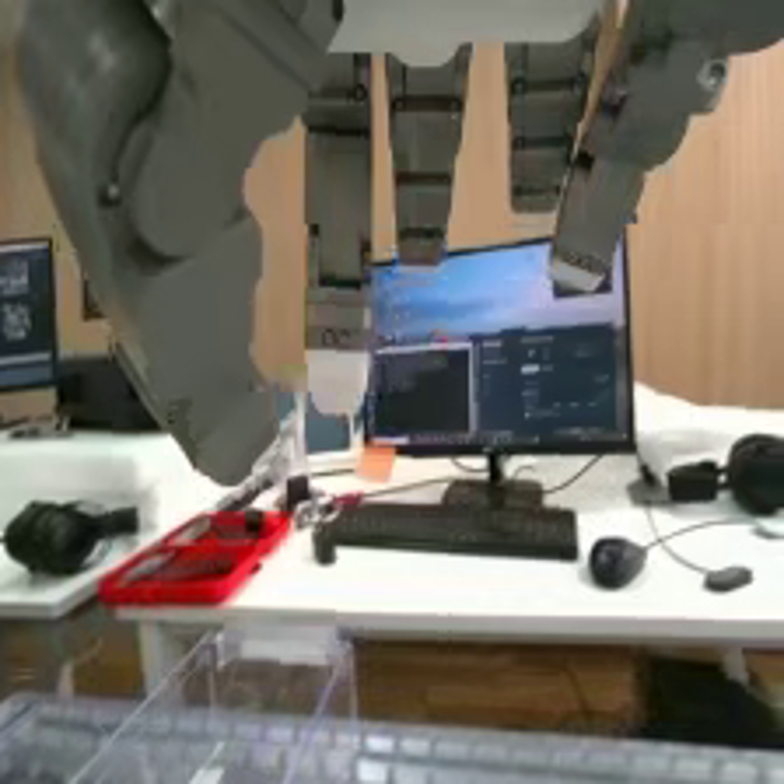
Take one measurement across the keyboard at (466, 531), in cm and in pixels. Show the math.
Real size ≈ 42.2 cm
Edges: (316, 534), (575, 530)
Size in the image = √((575 - 316)² + (534 - 530)²) = 259 px
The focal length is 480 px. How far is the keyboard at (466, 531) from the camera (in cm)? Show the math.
Distance from the camera = focal length × real size / size in the image = 480 × 42.2 / 259 = 78.2 cm
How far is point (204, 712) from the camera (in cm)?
31.3
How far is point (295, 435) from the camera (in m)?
1.165
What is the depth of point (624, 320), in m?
0.892
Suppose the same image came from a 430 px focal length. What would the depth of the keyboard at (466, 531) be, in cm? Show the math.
Distance from the camera = focal length × real size / size in the image = 430 × 42.2 / 259 = 70.1 cm
